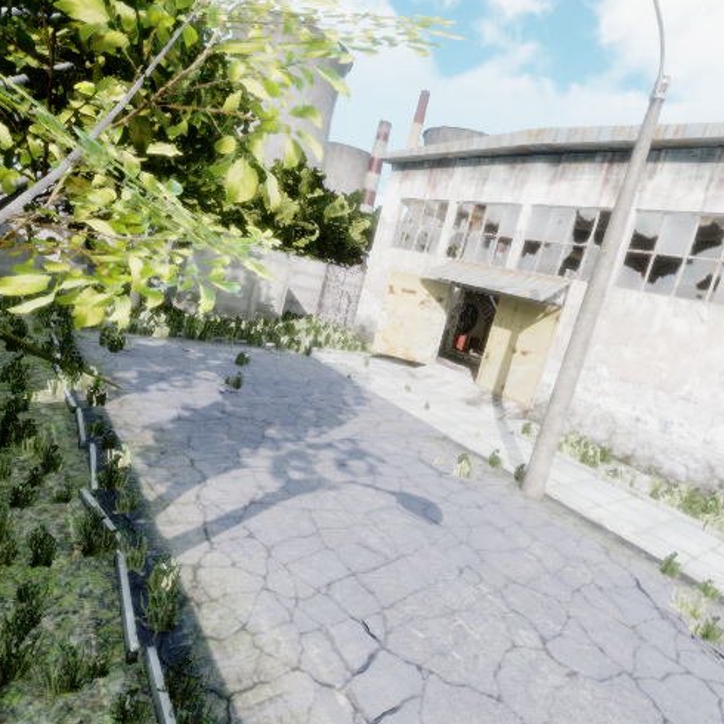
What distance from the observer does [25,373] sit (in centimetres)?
996

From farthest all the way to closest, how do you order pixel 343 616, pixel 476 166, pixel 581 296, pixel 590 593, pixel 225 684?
pixel 476 166 > pixel 581 296 > pixel 590 593 > pixel 343 616 > pixel 225 684

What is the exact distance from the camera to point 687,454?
13706mm

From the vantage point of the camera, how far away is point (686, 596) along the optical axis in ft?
24.0

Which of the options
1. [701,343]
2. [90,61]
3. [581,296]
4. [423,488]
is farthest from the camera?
[581,296]

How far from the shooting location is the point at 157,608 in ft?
15.8

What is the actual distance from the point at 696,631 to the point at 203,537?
7.25 metres

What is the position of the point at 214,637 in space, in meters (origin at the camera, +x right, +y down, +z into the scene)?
(-1.49, 2.79, 4.94)

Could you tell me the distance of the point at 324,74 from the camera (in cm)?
230

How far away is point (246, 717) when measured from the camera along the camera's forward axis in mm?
4210

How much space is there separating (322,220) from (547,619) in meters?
28.8

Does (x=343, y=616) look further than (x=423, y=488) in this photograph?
No

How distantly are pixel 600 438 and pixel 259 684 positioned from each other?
14302 mm

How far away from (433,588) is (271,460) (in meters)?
4.00

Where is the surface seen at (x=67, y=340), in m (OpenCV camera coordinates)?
(-7.32, -0.56, 11.89)

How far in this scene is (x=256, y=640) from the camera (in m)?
5.02

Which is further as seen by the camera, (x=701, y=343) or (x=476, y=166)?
(x=476, y=166)

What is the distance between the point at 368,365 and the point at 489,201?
28.7 ft

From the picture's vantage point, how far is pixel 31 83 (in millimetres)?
3401

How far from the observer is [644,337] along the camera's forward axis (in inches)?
583

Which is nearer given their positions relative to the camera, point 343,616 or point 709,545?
point 343,616

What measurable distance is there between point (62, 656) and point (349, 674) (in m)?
2.60

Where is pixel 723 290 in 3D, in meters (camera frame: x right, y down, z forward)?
(13.09, -2.62, 16.78)
